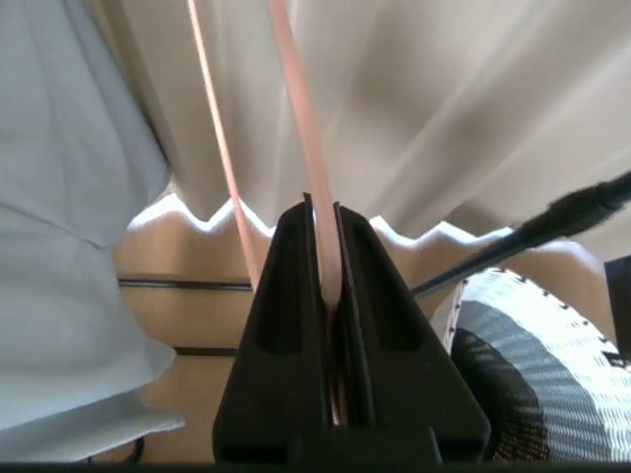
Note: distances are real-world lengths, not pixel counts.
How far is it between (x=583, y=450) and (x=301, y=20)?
0.84m

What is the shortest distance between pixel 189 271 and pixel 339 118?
521 mm

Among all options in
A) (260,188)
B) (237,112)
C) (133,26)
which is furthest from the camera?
(260,188)

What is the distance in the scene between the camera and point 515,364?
2.912ft

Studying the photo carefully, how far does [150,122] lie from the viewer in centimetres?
75.4

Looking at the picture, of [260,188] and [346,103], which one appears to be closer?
[346,103]

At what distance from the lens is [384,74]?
662 mm

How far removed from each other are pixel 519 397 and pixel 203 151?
0.81 m

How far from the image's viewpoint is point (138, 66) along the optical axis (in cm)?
60.7

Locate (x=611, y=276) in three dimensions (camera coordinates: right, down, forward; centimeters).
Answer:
(75.9, 10.3, 113.5)

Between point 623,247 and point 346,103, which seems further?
point 623,247

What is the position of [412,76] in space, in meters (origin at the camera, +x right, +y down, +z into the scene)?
(0.149, -0.247, 0.673)

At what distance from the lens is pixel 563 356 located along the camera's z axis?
0.78m

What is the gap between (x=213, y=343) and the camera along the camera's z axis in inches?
39.35

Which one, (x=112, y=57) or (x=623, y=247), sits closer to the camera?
(x=112, y=57)

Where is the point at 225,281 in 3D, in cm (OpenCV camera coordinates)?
(-22.1, 11.2, 104.0)

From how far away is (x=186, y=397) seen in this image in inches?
37.68

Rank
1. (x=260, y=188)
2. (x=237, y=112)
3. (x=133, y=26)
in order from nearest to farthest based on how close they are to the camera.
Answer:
(x=133, y=26) → (x=237, y=112) → (x=260, y=188)

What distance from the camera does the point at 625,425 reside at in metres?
0.70

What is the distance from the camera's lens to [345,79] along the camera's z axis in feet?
2.20

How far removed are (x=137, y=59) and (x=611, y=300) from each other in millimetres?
1222

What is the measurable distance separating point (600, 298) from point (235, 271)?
3.141 ft

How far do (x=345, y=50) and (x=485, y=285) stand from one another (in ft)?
1.57
